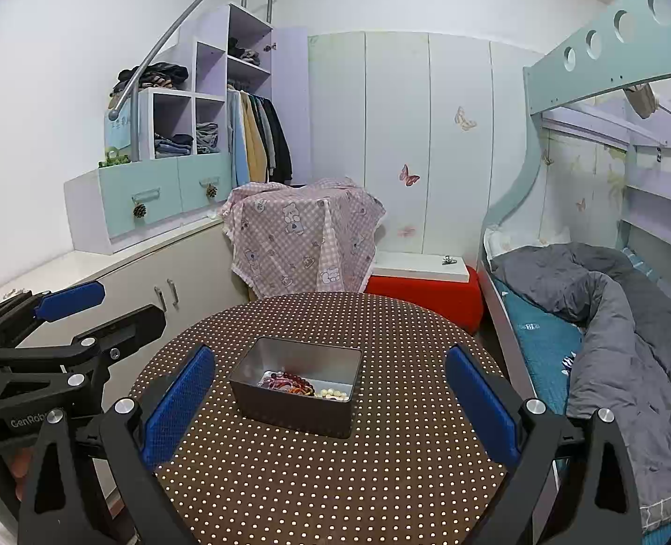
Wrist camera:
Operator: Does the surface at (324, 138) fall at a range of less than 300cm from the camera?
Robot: yes
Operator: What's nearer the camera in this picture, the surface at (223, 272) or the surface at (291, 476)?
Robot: the surface at (291, 476)
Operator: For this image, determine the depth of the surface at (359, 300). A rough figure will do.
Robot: 60cm
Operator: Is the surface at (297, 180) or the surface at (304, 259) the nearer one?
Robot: the surface at (304, 259)
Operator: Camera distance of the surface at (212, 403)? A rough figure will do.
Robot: 33cm
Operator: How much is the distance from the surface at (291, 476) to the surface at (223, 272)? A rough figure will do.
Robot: 109cm
